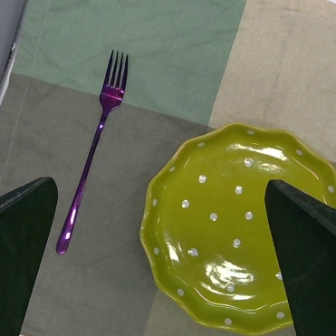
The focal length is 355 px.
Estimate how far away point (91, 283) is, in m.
0.35
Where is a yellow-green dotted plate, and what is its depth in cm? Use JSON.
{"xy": [245, 225], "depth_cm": 33.8}
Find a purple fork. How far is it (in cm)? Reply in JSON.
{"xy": [89, 163], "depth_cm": 35.8}
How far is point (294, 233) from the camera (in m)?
0.11
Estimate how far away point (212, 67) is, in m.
0.36
